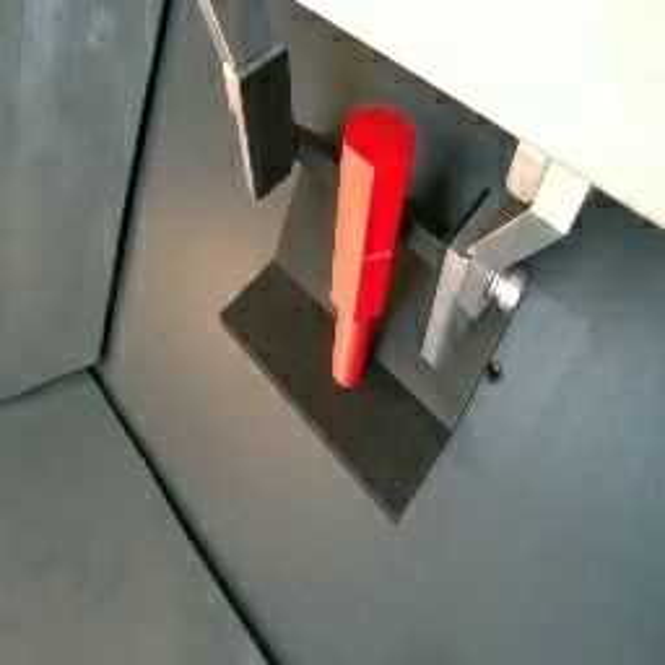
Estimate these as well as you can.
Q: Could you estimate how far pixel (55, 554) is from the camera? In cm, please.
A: 30.5 cm.
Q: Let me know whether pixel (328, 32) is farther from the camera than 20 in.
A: No.
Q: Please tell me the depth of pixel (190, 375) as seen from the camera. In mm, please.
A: 295 mm.
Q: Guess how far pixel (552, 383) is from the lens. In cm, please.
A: 16.4 cm.
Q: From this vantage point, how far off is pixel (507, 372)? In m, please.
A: 0.174 m.
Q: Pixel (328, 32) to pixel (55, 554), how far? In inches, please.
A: 13.1 in.
